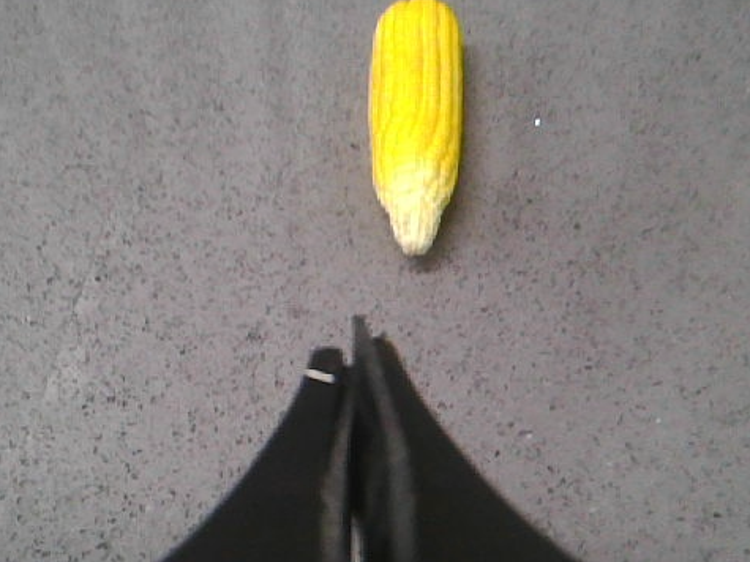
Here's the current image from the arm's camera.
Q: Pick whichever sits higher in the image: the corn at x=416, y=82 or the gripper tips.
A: the corn at x=416, y=82
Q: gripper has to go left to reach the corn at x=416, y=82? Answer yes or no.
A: no
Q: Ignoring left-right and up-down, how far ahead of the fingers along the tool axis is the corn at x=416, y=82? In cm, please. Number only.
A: 29.6
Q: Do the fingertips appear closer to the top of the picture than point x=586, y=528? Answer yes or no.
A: yes
